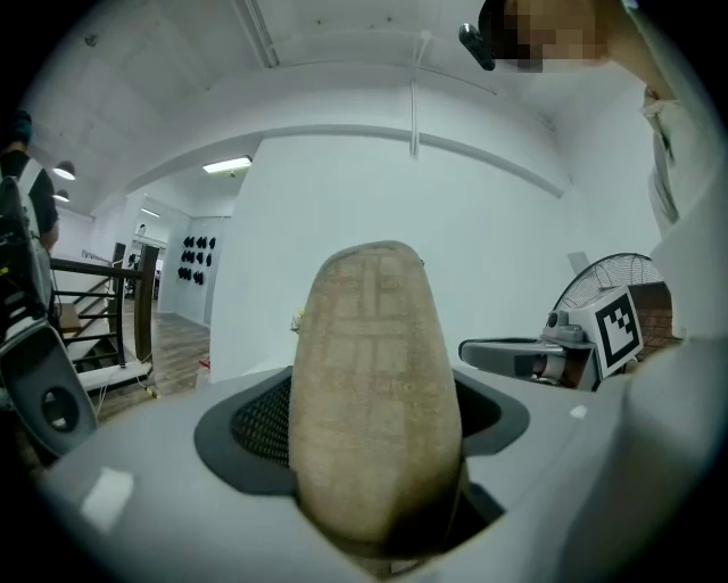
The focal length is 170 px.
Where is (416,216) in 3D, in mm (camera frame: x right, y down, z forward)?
(248, -354, 779)

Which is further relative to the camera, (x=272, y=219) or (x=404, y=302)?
(x=272, y=219)

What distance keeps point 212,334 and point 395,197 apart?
124.5 cm

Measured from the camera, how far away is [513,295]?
0.747 metres

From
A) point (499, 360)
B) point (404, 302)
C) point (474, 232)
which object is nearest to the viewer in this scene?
point (404, 302)

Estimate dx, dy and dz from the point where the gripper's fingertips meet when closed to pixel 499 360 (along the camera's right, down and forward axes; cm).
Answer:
(11.7, 1.2, 1.9)

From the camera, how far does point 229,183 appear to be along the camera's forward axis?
7.108 ft

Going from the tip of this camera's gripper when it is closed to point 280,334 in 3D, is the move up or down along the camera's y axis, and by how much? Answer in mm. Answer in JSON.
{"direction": "down", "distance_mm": 161}

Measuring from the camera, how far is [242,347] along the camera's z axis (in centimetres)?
76.3

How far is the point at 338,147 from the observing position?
0.808 meters

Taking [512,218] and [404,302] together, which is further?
[512,218]

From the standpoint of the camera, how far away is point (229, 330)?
0.769 m

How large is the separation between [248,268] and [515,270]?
1419 mm

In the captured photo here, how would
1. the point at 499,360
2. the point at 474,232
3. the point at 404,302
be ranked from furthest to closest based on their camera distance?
the point at 474,232 → the point at 499,360 → the point at 404,302

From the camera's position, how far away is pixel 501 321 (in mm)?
742

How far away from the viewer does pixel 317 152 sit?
2.658 feet

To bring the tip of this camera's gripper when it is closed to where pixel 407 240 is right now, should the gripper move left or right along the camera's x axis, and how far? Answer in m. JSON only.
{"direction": "right", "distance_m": 0.188}

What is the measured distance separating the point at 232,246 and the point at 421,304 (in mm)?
1067

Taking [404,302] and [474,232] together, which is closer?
[404,302]

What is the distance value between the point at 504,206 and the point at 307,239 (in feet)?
3.627

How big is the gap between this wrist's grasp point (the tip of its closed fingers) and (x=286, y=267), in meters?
0.795

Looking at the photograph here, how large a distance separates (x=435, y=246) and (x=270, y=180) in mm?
971

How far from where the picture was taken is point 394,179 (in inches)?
31.16

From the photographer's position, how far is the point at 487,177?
0.786 m

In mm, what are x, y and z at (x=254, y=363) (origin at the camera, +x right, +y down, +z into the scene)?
(-576, 383, 757)

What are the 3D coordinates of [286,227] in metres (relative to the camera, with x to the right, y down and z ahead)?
(-0.401, -0.316, 0.792)

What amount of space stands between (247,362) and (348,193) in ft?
3.352
